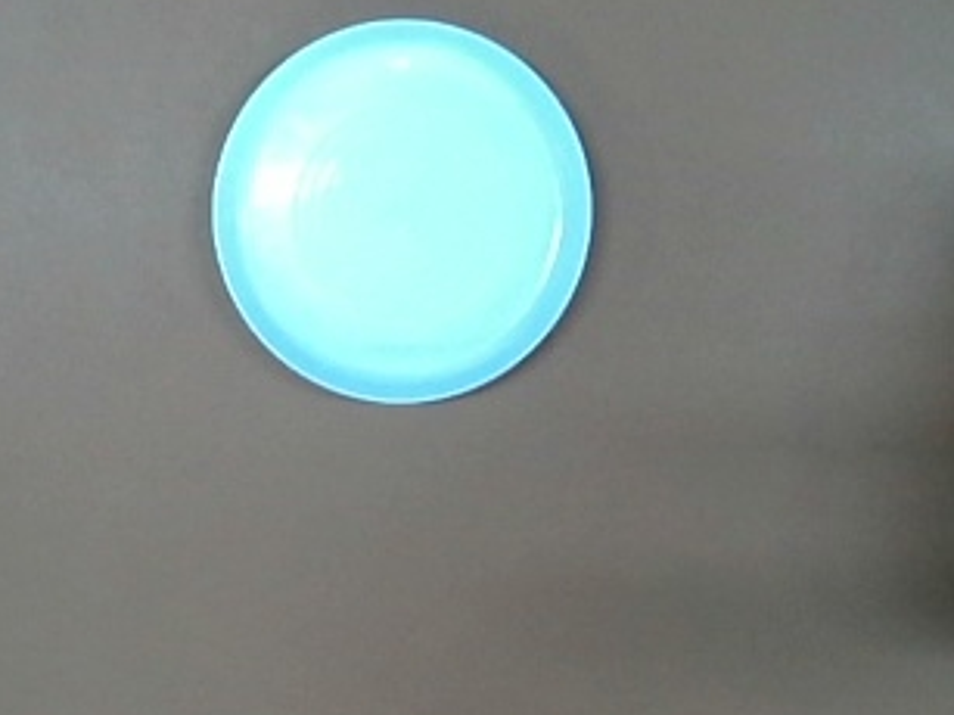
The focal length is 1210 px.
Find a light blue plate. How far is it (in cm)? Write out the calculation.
Position in the image: (405, 206)
Endpoints: (268, 346), (536, 78)
Size in the image = sqrt((536 - 268)**2 + (346 - 78)**2) = 379 px
True size ~ 18.5 cm
Depth = focal length * true size / size in the image = 1210 * 18.5 / 379 = 59.1 cm
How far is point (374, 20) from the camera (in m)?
0.595
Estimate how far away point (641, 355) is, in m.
0.607
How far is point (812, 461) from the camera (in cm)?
60.7
